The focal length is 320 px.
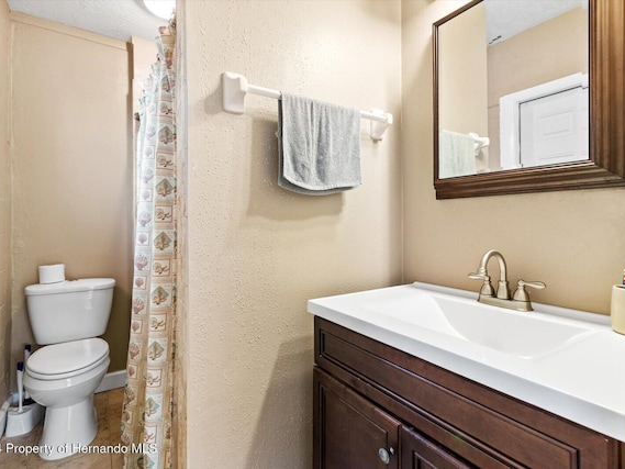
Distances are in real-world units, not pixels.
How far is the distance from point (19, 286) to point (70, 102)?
1.15 metres

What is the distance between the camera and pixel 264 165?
111cm

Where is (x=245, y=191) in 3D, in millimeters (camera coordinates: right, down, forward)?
(-225, -144, 1078)

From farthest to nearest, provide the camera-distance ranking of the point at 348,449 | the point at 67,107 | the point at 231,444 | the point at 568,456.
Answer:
the point at 67,107 > the point at 231,444 > the point at 348,449 > the point at 568,456

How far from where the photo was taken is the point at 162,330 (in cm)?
123

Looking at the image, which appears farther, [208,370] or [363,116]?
[363,116]

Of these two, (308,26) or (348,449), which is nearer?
(348,449)

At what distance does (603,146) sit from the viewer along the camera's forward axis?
2.76 feet

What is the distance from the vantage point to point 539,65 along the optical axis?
979mm

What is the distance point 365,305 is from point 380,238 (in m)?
0.45

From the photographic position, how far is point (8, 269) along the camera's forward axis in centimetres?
181

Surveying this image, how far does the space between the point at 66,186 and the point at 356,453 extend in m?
2.21

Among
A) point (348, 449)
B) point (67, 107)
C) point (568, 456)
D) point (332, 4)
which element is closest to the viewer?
point (568, 456)

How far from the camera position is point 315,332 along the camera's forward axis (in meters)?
1.04

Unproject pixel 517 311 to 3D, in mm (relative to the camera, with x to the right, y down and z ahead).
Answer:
(613, 229, 956)

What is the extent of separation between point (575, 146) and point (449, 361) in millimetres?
735

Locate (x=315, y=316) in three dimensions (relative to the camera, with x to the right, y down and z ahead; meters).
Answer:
(0.01, 0.27, 1.04)

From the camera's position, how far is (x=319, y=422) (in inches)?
40.3

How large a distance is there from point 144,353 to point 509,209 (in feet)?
5.18

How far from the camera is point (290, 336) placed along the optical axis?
1.17 metres

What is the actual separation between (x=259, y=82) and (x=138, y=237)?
931 millimetres

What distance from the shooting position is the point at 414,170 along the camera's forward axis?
4.58 ft

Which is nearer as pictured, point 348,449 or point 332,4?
point 348,449
